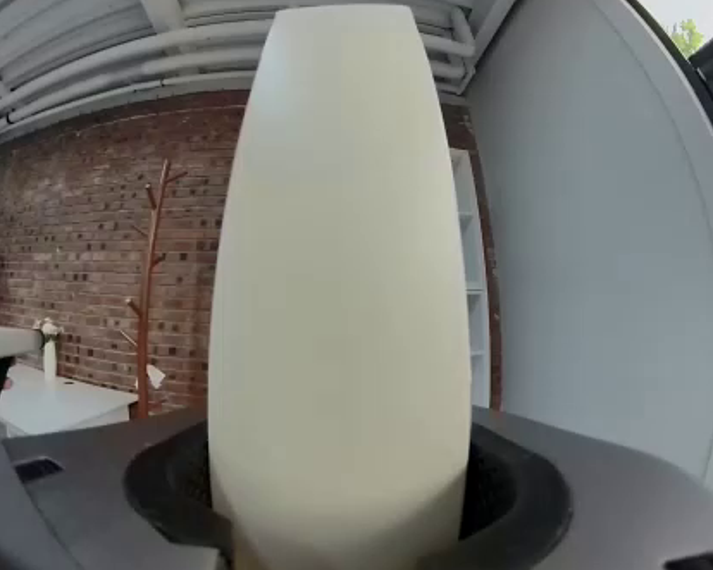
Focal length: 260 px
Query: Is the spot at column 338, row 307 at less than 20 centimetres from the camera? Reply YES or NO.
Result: YES
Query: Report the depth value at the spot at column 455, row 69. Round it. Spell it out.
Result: one hundred fifteen centimetres
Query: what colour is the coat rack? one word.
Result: brown
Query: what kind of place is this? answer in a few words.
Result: a room with a brick wall
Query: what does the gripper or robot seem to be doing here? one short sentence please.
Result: it's not clear what the task is, but a big, smooth, pale object is right in front of the camera.
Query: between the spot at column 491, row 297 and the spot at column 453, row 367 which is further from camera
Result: the spot at column 491, row 297
